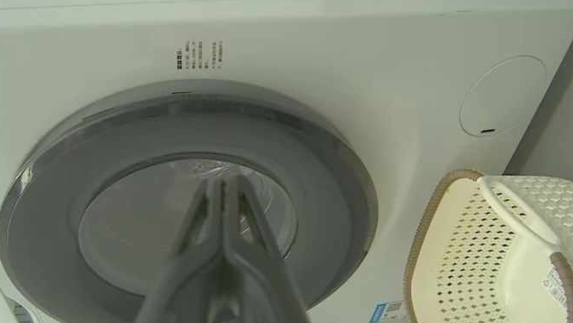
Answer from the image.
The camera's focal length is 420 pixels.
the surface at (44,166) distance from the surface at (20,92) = 6.7 cm.
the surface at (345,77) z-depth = 40.2 cm.
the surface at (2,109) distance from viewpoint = 34.1 cm.
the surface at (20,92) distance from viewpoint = 33.5 cm.
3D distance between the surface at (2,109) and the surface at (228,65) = 20.3 cm.
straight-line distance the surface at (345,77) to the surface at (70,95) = 24.8 cm.
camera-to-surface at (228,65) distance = 36.7 cm.
